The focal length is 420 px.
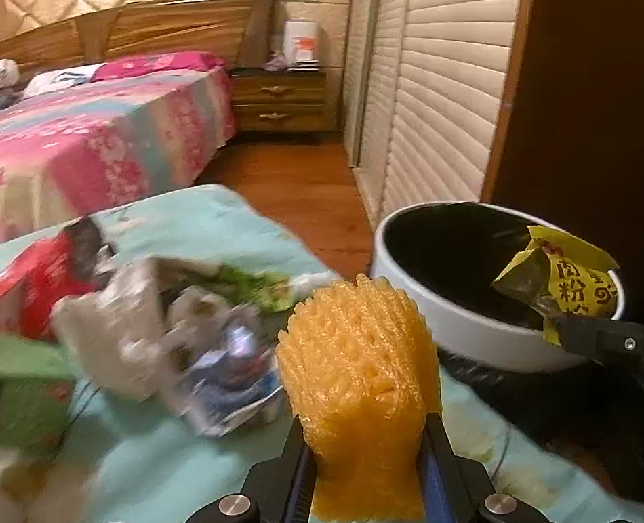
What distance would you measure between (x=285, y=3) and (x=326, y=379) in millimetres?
2450

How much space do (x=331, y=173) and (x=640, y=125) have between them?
1.55m

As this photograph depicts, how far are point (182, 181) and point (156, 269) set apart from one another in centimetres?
118.7

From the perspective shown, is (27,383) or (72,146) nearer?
(27,383)

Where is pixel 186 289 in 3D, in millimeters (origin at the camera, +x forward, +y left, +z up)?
(219, 71, -13)

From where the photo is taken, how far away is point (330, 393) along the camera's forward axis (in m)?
0.11

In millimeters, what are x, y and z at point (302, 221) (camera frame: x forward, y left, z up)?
(1516, 71, 139)

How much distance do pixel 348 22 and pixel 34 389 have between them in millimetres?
2328

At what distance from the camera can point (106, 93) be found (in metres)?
1.23

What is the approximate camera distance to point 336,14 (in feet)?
6.84

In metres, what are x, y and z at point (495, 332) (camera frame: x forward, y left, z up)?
(0.228, -0.098, -0.039)

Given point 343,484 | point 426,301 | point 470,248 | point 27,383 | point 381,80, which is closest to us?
point 343,484

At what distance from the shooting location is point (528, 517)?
6.3 centimetres

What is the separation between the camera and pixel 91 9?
6.854 ft

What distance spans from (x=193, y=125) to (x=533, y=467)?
59.06 inches

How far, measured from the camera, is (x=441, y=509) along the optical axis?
72mm

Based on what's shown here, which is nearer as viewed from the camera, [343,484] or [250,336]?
[343,484]

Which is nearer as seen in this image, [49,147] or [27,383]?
[27,383]

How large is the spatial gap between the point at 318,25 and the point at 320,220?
1289 millimetres

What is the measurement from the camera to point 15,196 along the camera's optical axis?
0.59 meters

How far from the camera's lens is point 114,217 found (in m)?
0.45

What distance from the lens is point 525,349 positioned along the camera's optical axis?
0.23m

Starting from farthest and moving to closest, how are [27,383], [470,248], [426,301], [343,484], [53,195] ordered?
[53,195] > [470,248] > [426,301] > [27,383] > [343,484]
